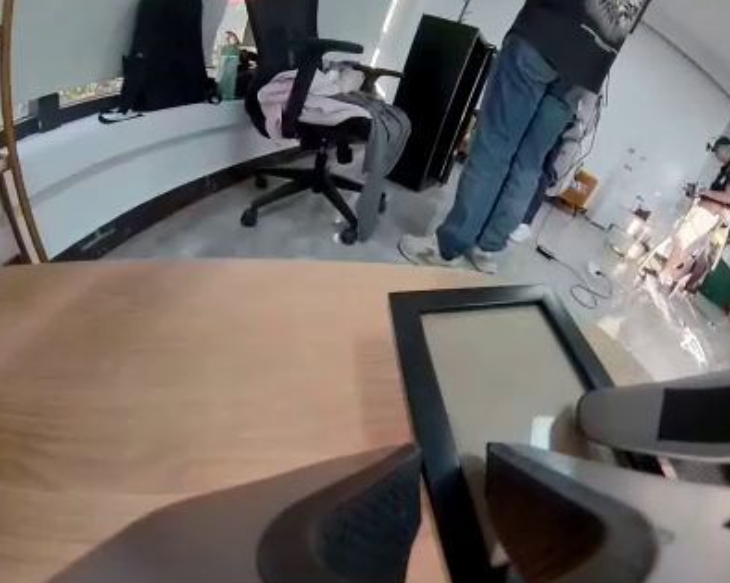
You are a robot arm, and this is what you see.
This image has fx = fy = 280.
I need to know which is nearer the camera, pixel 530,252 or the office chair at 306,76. the office chair at 306,76
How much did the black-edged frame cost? The photo can't show what the frame cost.
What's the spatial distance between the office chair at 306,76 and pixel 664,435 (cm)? 108.9 cm
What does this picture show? Gripper jaws reach over a black-bordered frame on a wooden table, with a clothes-covered office chair and people in the room behind.
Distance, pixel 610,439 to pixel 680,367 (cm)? 205.8 cm
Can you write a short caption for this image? A gripper closes in on a black frame on a wooden tabletop.
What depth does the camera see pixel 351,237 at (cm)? 118.4 cm
